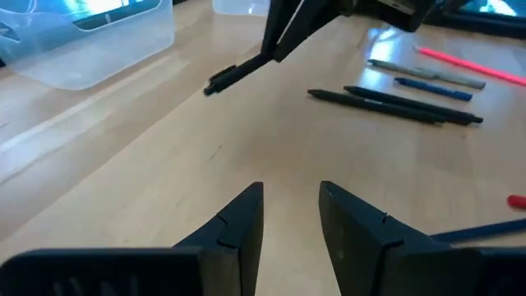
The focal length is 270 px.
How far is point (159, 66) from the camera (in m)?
0.351
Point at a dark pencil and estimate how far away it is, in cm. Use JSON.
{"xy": [362, 103], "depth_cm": 30.8}
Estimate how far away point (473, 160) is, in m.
0.256
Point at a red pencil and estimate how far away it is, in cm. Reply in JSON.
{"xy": [430, 53], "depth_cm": 45.2}
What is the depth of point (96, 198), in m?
0.192
